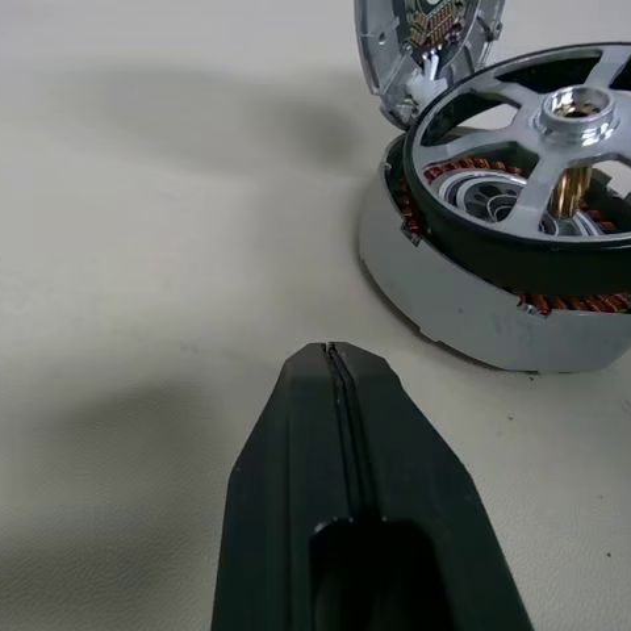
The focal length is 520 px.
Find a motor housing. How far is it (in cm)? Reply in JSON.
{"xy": [497, 309], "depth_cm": 12.7}
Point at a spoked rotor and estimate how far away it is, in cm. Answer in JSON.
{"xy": [560, 171], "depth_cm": 11.6}
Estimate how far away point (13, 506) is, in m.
0.101
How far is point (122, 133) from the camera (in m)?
0.191
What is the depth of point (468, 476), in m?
0.063
